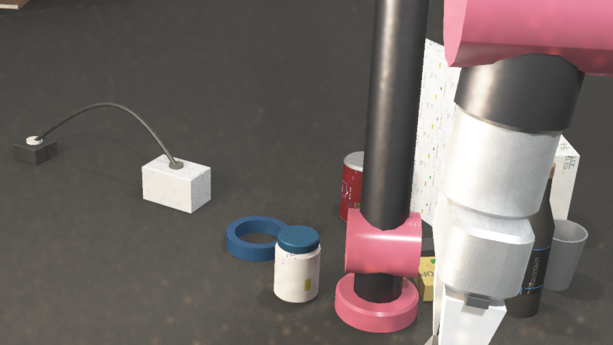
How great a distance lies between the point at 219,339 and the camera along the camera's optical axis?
1106mm

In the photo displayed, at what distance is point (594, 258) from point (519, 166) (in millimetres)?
951

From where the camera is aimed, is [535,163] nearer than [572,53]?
No

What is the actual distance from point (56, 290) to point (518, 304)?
25.93 inches

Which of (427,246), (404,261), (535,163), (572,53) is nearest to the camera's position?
(572,53)

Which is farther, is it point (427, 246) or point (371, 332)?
point (427, 246)

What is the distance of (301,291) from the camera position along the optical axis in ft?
3.849

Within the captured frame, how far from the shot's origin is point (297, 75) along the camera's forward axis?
2.067 m

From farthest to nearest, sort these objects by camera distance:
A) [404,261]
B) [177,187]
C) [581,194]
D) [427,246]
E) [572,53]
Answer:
[581,194], [177,187], [427,246], [404,261], [572,53]

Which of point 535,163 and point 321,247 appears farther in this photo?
point 321,247

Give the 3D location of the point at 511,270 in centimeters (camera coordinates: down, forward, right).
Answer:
(5.4, 46.2, 11.4)

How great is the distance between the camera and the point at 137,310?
1156mm

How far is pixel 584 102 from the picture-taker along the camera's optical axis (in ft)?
6.528

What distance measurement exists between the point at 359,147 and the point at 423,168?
12.20 inches

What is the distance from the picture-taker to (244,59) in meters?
2.158

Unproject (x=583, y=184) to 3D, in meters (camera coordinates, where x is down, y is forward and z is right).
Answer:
(0.023, 1.583, 0.528)

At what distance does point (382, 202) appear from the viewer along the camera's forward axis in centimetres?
108.3

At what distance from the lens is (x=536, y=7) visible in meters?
0.420

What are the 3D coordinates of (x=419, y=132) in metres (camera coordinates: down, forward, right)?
(-0.067, 1.390, 0.188)

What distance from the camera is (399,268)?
110.3 cm

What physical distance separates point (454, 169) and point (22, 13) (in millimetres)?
2193

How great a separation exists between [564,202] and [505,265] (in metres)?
0.913

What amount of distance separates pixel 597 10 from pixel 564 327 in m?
0.833
